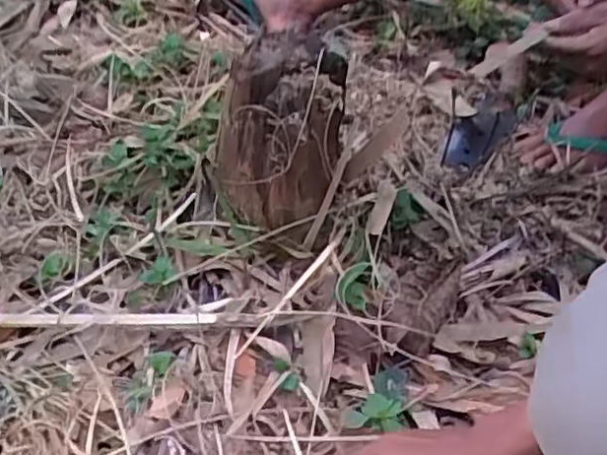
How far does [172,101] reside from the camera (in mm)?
943

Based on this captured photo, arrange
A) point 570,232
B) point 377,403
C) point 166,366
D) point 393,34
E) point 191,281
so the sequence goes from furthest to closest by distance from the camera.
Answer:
point 393,34, point 570,232, point 191,281, point 166,366, point 377,403

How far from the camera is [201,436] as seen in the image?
648 mm

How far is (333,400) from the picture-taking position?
2.371 feet

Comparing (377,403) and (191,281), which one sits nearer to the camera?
(377,403)

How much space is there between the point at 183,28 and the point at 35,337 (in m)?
0.686

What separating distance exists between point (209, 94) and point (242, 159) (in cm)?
26.1

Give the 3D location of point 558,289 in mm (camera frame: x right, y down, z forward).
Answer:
(315, 76, 839)

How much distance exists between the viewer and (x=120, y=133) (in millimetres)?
943

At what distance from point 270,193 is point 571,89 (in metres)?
0.690

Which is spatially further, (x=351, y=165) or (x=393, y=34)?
(x=393, y=34)

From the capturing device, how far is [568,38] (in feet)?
2.500

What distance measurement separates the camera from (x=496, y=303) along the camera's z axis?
82.0cm

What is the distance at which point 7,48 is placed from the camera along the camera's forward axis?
1.116 meters

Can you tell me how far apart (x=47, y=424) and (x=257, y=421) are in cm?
21.0

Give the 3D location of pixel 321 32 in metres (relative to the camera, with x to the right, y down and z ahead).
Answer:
(0.036, -0.387, 1.313)

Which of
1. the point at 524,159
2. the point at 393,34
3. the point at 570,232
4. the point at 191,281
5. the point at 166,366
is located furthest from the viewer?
the point at 393,34

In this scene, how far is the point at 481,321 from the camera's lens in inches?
31.77

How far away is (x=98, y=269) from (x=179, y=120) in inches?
10.03

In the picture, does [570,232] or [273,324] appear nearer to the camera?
[273,324]

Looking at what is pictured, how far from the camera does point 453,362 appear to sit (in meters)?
0.757

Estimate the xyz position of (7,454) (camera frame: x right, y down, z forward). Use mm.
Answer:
(-281, 216, 614)

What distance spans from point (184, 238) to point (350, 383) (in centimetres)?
26.6
